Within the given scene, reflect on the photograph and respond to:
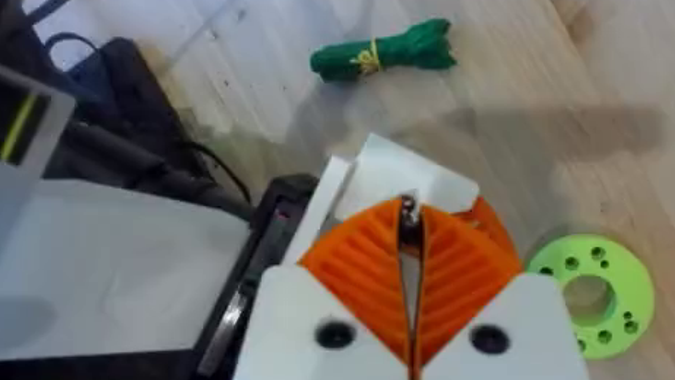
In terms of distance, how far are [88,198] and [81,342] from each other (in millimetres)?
50

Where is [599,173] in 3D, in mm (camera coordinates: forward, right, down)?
(363, 186, -12)

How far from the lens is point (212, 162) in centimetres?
43.2

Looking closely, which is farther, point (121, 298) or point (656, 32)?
point (656, 32)

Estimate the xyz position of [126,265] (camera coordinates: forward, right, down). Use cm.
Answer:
(18.8, -7.0, 2.5)

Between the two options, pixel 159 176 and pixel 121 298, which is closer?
pixel 121 298

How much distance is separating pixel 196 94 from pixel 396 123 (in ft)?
0.52

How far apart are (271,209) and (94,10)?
312mm

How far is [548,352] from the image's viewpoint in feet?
0.35

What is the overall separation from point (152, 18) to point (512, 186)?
30.2cm

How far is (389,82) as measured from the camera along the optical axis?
15.38 inches

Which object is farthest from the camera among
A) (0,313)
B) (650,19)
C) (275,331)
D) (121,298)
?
(650,19)

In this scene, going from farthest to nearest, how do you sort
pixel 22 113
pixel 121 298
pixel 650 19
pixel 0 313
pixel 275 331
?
1. pixel 650 19
2. pixel 121 298
3. pixel 0 313
4. pixel 22 113
5. pixel 275 331

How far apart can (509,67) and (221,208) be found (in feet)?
0.77

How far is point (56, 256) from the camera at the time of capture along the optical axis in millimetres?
169

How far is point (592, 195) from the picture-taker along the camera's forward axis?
36.6 cm

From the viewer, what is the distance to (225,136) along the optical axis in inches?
16.82

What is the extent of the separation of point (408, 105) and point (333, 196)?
0.20 meters

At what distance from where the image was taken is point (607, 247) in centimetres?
35.0

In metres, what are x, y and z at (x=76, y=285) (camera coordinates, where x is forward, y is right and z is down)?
(0.177, -0.081, 0.030)

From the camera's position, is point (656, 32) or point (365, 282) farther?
point (656, 32)

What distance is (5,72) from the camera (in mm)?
135

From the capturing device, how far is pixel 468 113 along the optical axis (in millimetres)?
380
